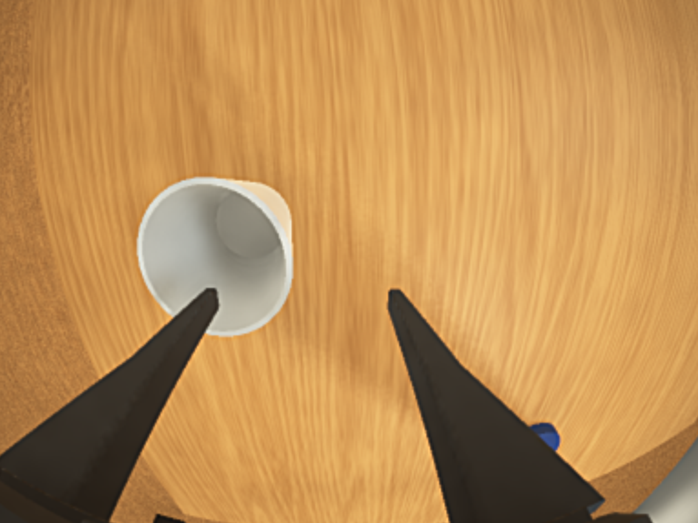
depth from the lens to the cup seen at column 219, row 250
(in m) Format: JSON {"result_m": 0.211}
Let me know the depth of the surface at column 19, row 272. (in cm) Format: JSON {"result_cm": 94.2}
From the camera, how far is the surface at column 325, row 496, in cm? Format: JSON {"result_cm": 34.4}
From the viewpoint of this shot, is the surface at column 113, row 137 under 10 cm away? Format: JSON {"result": false}
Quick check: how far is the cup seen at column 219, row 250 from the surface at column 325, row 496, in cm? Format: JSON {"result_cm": 34.7}
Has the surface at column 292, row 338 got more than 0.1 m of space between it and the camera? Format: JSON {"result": true}
